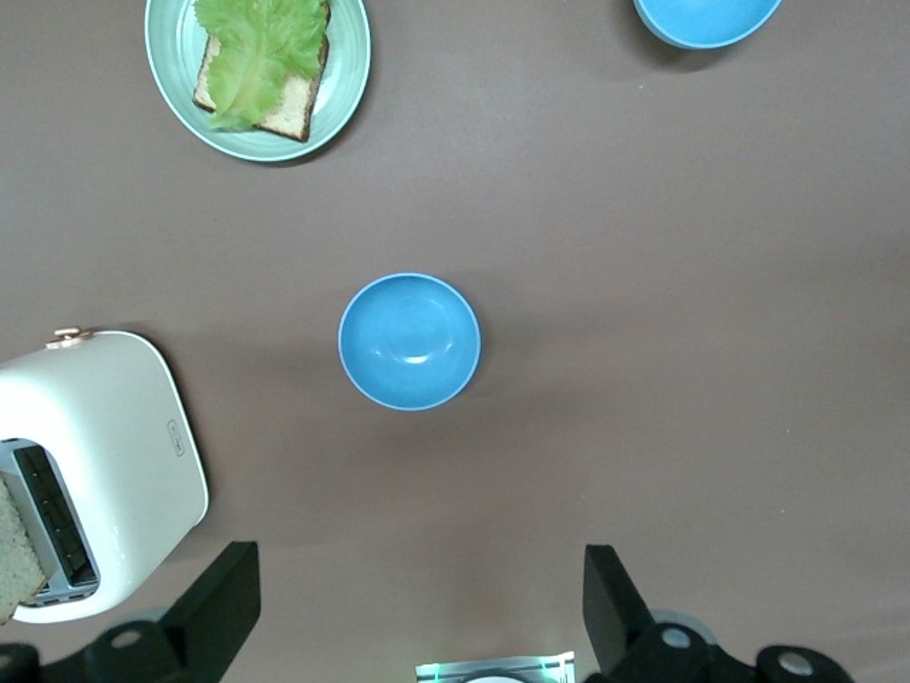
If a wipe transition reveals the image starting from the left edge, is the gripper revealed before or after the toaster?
after
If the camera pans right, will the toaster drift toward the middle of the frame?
no
